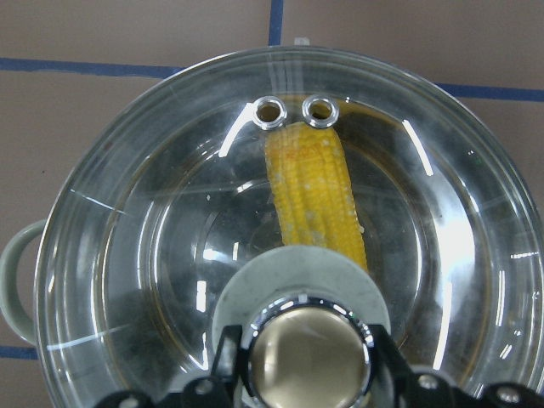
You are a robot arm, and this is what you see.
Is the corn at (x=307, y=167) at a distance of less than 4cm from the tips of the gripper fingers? no
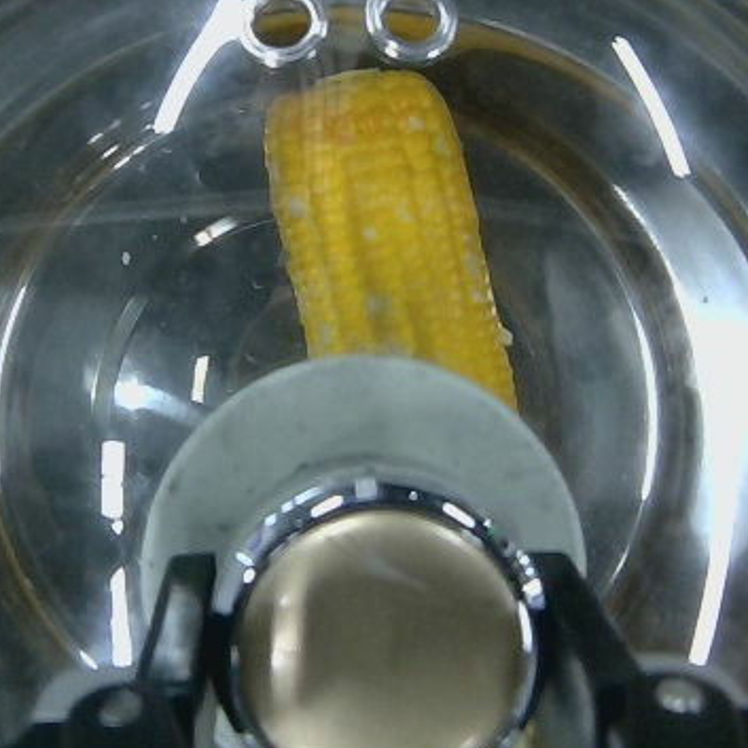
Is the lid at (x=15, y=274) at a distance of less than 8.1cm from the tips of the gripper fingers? no
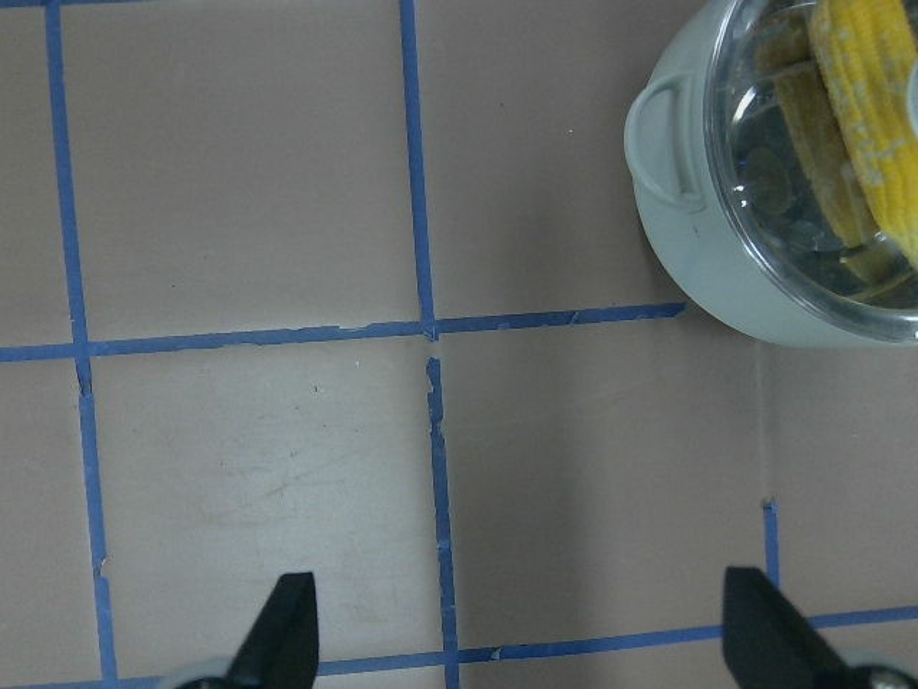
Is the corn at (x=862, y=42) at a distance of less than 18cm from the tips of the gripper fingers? no
